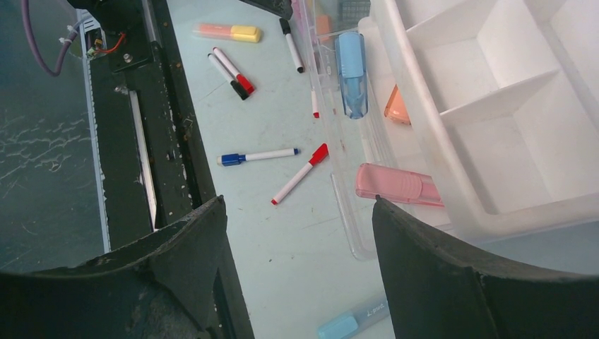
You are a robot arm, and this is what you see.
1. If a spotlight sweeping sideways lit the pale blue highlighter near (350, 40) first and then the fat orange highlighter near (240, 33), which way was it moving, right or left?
left
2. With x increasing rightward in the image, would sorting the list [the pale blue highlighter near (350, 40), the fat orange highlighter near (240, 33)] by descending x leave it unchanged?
yes
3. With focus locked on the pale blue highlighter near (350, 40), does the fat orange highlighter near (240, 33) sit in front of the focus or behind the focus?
behind the focus
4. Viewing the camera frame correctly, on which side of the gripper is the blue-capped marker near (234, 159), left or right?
left
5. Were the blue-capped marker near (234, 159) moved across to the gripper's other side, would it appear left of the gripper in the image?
no
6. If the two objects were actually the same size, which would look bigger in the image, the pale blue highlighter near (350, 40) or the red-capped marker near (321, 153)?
the pale blue highlighter
